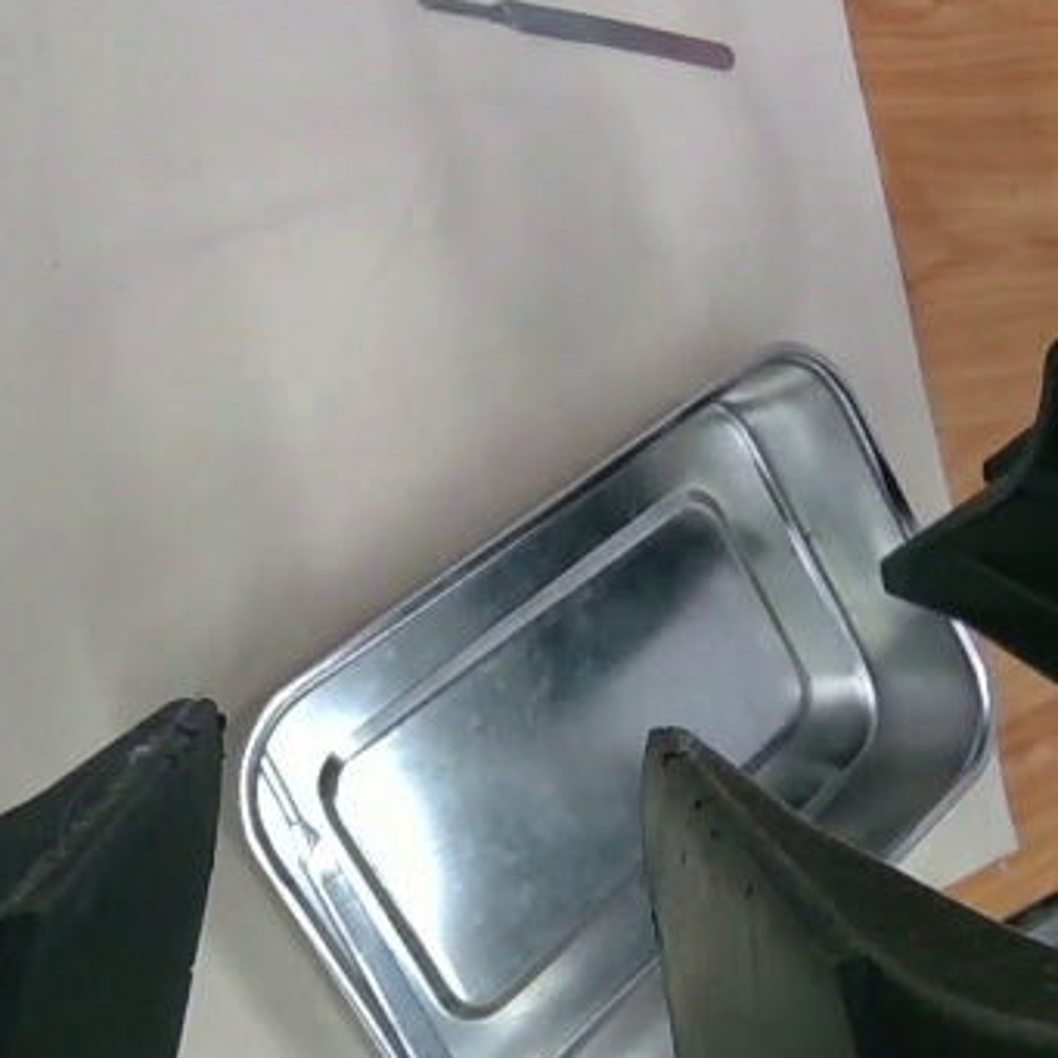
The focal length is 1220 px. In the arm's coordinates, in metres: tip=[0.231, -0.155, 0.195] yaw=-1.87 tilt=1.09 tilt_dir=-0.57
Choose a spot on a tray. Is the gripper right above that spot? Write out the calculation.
Tray: at (445, 780)
Where the gripper would land: (102, 747)
Gap right in the image ≈ 0.100 m
Gap up in the image ≈ -0.007 m
Image right, in the arm's axes = (cos(yaw), sin(yaw)) = (cos(-1.87), sin(-1.87)) = (-0.295, -0.956)
Image up, in the arm's axes = (-sin(yaw), cos(yaw)) = (0.956, -0.295)
Move = gap right * image right + gap up * image up = 0.100 * (-0.295, -0.956) + (-0.007) * (0.956, -0.295) = (-0.036, -0.094) m
Target = tip + move = (0.231, -0.155) + (-0.036, -0.094) = (0.195, -0.249) m
Length of the move = sqrt((-0.036)^2 + (-0.094)^2) = 0.101 m
Lined up (within 0.02 m)? 0.101 >= 0.02, so no
